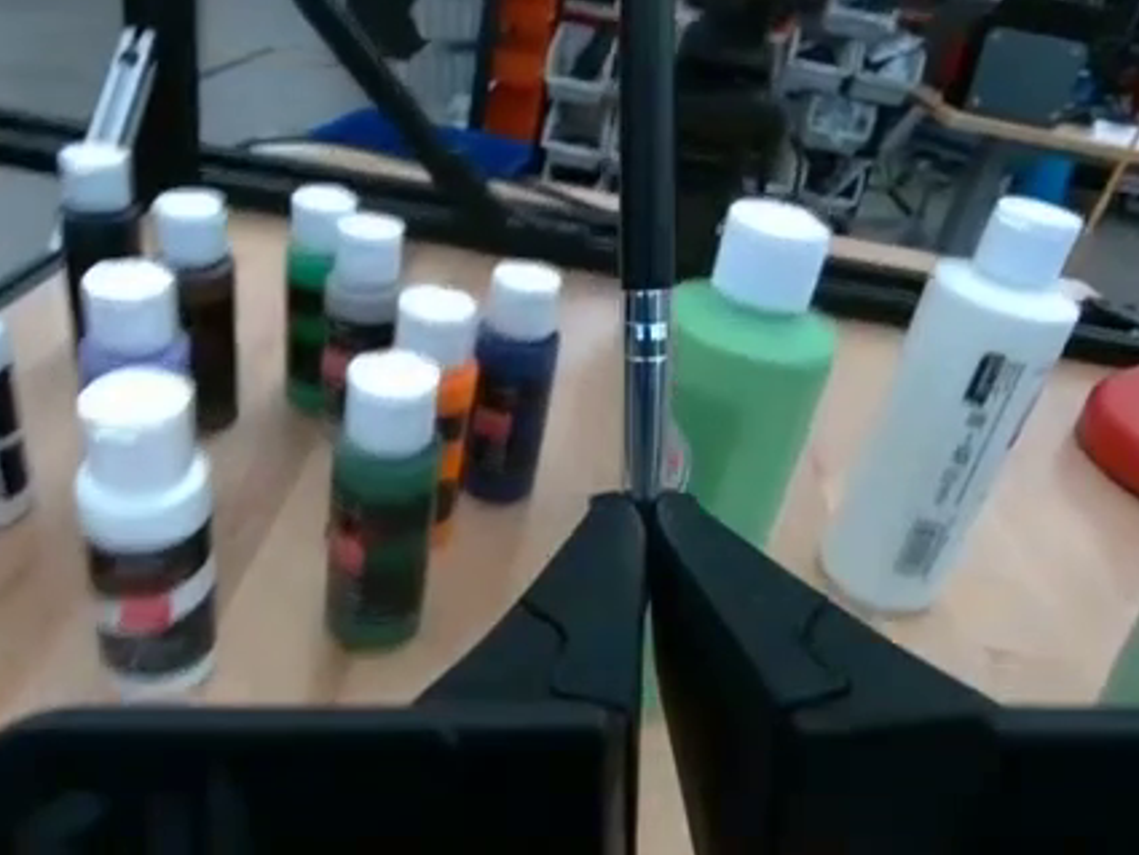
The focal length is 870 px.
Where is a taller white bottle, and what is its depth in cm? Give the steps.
Pixel: (998, 312)
Edges: (896, 375), (1018, 436)
Size in the image = √((1018 - 896)² + (436 - 375)²) = 136 px
Actual size ≈ 4.6 cm
Distance from the camera = focal length · actual size / size in the image = 870 · 4.6 / 136 = 29.4 cm
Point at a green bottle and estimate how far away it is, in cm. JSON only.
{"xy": [749, 333], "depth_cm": 22.8}
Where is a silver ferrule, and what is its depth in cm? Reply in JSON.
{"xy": [647, 304], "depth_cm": 10.9}
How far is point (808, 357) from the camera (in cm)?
22.8
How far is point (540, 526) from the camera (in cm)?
35.9
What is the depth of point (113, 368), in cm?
27.7
